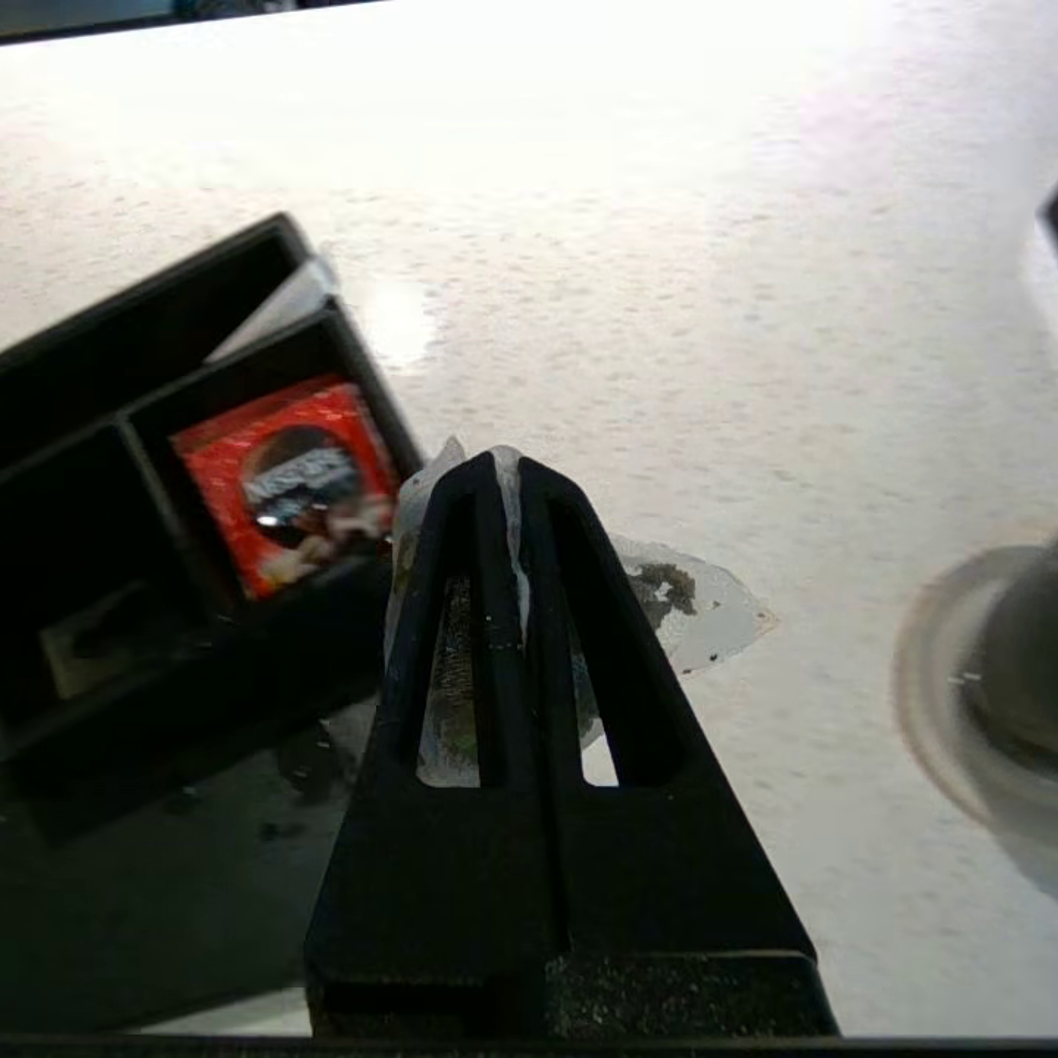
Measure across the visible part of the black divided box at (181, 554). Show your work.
Real size: about 16.7 cm
Edge pixels: (65, 321), (271, 733)
Size in pixels = sqrt((271 - 65)^2 + (733 - 321)^2) = 461 px
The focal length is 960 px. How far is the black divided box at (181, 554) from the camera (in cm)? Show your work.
Distance from the camera = focal length * real size / size in pixels = 960 * 16.7 / 461 = 34.8 cm
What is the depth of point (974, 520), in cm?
39.0
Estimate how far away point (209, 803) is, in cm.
35.5
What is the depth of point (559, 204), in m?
0.459
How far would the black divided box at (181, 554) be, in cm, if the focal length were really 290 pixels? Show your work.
Distance from the camera = focal length * real size / size in pixels = 290 * 16.7 / 461 = 10.5 cm
